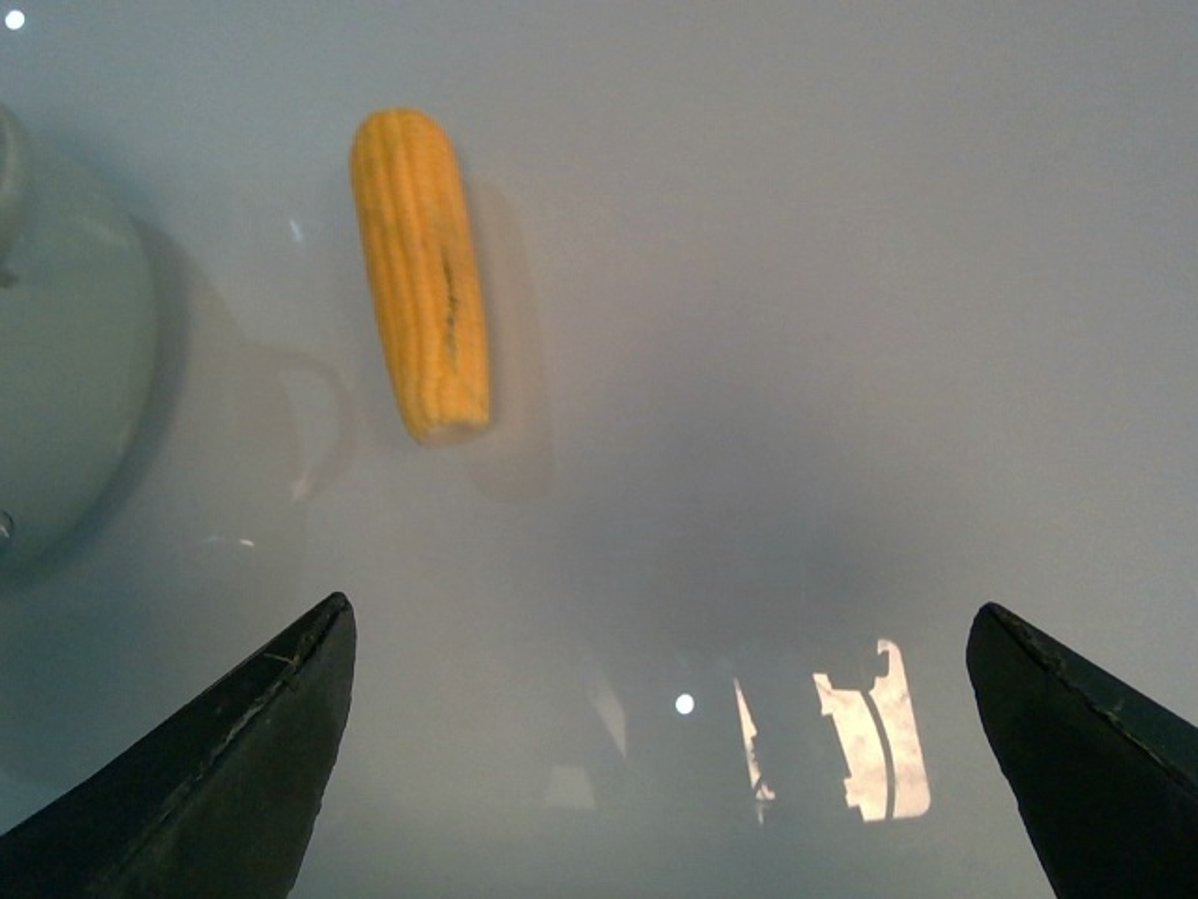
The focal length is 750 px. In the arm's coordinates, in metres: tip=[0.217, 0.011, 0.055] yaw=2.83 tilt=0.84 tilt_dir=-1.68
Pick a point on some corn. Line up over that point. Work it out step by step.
Corn: at (414, 223)
Going straight down, the gripper lands at: (731, 664)
Error right in the image ≈ -0.124 m
Error up in the image ≈ 0.180 m
Image right, in the arm's axes = (cos(yaw), sin(yaw)) = (cos(2.83), sin(2.83)) = (-0.952, 0.307)
Image up, in the arm's axes = (-sin(yaw), cos(yaw)) = (-0.307, -0.952)
Move = error right × image right + error up × image up = -0.124 × (-0.952, 0.307) + 0.180 × (-0.307, -0.952) = (0.063, -0.209) m
Target = tip + move = (0.217, 0.011) + (0.063, -0.209) = (0.280, -0.198) m
Length of the move = √(0.063² + (-0.209)²) = 0.218 m
Lined up already (within 0.02 m)? 0.218 ≥ 0.02, so no
